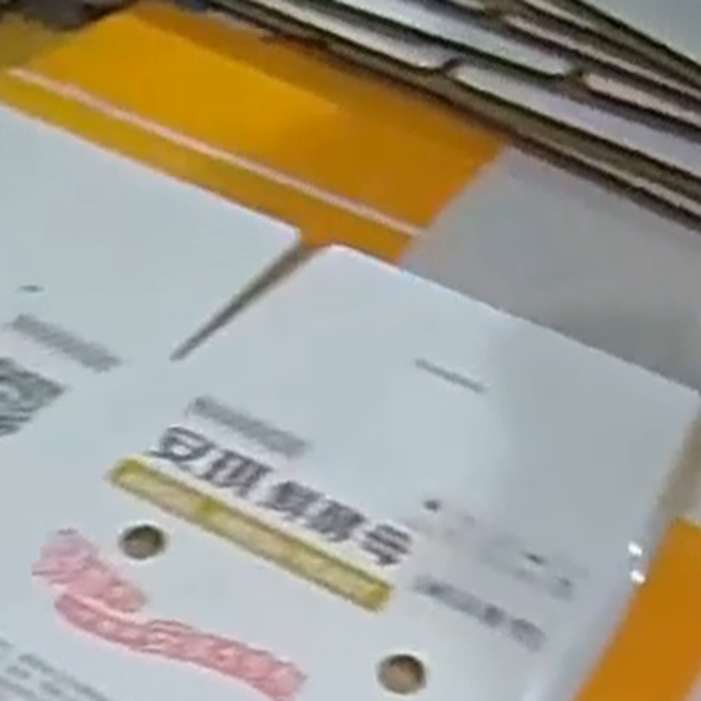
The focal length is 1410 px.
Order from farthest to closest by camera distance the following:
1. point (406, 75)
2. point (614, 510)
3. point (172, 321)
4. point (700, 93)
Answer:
point (406, 75) > point (700, 93) > point (172, 321) > point (614, 510)

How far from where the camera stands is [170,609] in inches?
24.07

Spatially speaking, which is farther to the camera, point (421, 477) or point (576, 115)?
point (576, 115)

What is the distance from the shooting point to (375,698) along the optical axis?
1.898ft

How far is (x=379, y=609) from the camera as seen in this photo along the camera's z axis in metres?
0.618

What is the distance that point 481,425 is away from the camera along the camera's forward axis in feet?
2.328

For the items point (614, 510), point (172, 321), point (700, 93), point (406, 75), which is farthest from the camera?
point (406, 75)

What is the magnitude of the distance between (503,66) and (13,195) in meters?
0.379

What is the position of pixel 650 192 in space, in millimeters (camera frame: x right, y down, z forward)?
(212, -112, 982)

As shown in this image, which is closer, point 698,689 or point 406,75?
point 698,689

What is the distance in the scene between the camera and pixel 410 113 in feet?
3.410

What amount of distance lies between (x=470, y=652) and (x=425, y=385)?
0.174m

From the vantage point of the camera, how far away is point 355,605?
616 millimetres

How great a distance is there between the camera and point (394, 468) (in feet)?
2.233

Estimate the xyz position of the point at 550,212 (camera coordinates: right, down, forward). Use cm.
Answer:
(13.3, -9.2, 93.1)

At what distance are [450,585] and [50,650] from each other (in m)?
0.171

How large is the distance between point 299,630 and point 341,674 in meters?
0.029

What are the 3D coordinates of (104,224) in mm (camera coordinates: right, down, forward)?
(-140, -72, 822)

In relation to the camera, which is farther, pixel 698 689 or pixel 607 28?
pixel 607 28

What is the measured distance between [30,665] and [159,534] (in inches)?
3.31

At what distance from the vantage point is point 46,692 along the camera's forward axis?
1.897 feet

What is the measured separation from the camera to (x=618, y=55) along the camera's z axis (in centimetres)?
98.9

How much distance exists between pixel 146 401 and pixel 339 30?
46.6 centimetres
